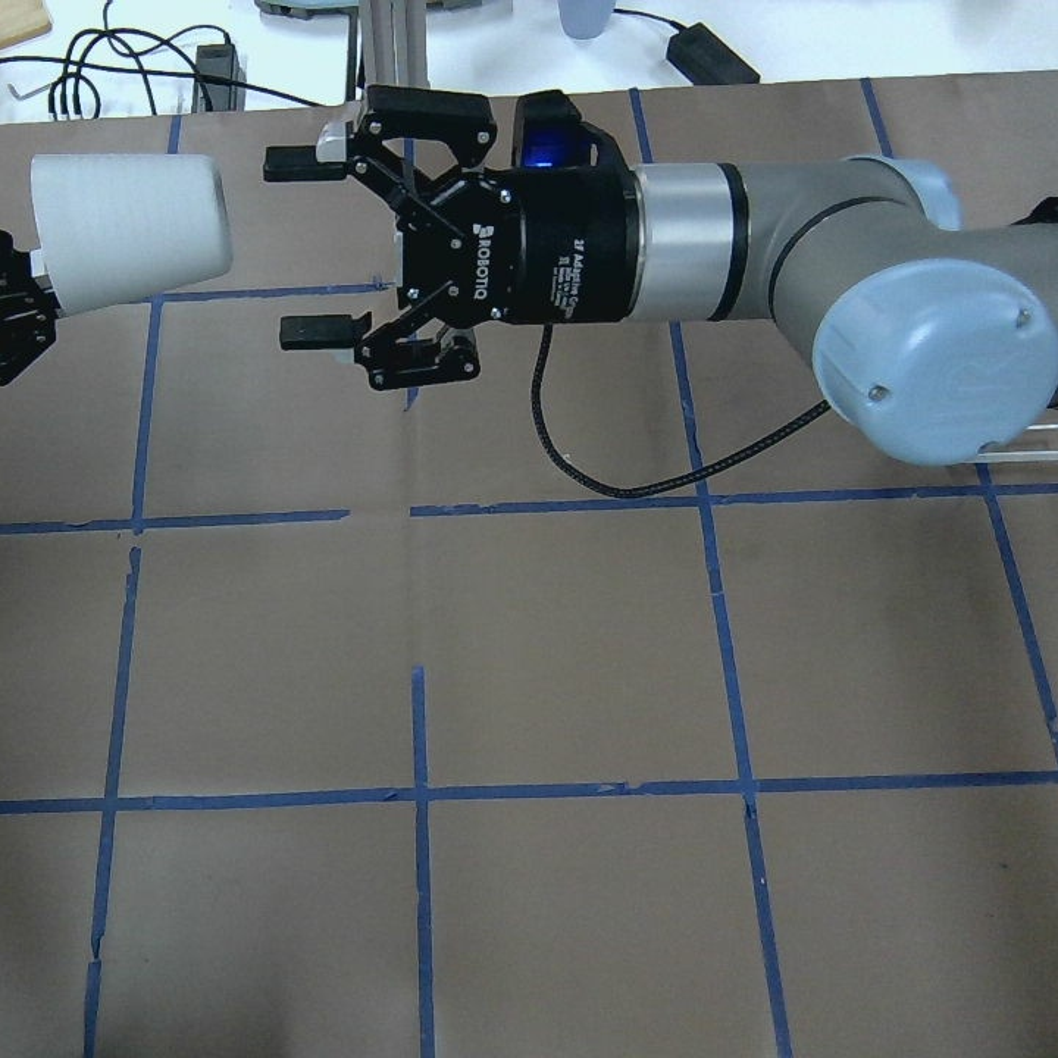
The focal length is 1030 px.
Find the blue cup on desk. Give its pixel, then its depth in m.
(582, 19), 1.187 m
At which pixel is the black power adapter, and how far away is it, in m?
(706, 59), 1.153 m
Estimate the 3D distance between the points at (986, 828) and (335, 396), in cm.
62.3
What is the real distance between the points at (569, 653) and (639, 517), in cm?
13.4
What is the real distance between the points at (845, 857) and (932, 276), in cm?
51.3
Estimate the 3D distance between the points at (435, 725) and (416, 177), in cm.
44.9
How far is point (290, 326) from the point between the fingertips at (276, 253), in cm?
4.3
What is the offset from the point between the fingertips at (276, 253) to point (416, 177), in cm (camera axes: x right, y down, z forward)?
6.8, -3.3, -1.3
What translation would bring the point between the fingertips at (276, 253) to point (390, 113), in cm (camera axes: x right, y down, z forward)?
5.6, -4.5, -5.9
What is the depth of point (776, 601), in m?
0.833
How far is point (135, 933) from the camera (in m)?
0.755
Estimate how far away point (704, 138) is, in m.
1.034
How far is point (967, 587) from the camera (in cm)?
83.1
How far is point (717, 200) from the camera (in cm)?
47.2
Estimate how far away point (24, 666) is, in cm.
84.3
